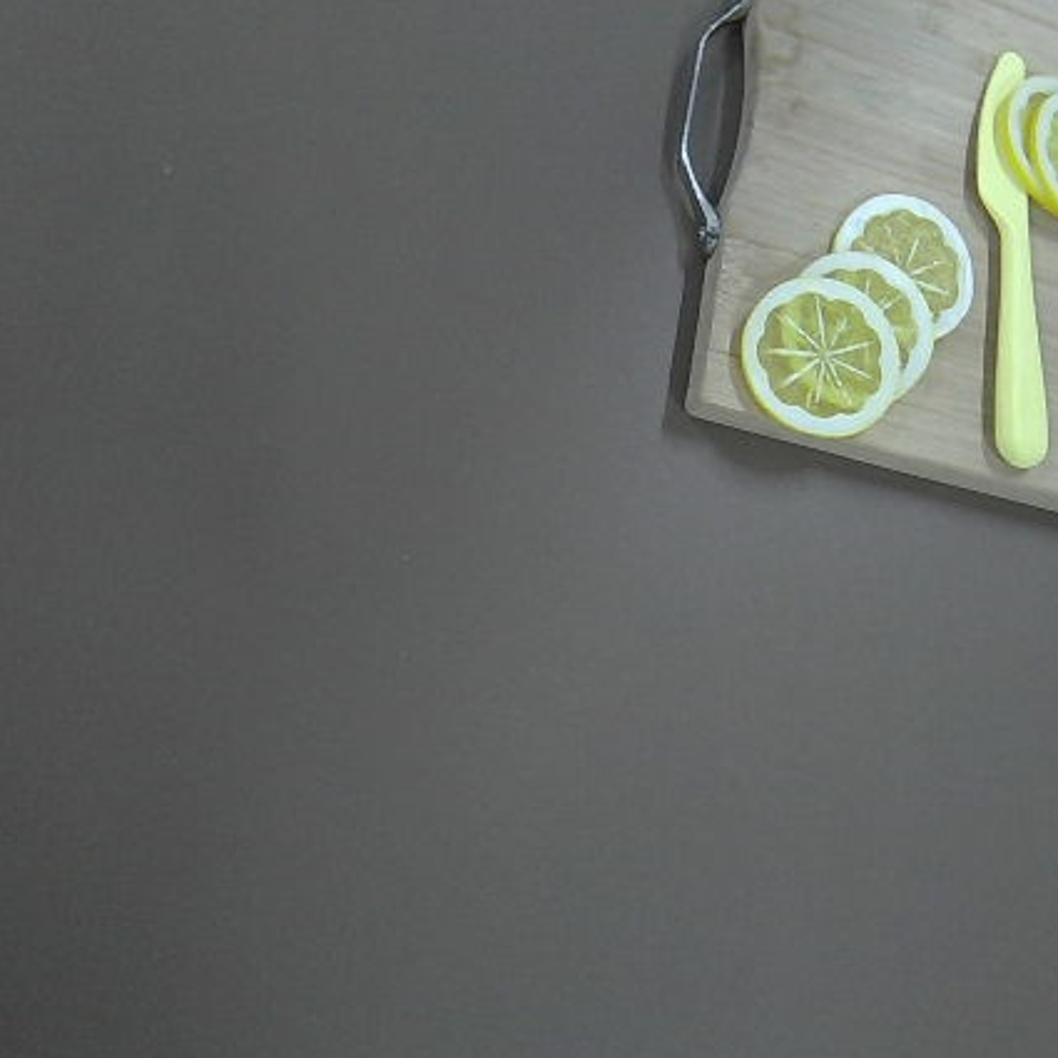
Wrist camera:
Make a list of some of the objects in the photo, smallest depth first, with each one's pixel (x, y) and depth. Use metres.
1. yellow lemon slice: [817, 354], 0.409 m
2. yellow lemon slice: [889, 287], 0.423 m
3. yellow plastic knife: [1019, 407], 0.433 m
4. yellow lemon slice: [909, 232], 0.436 m

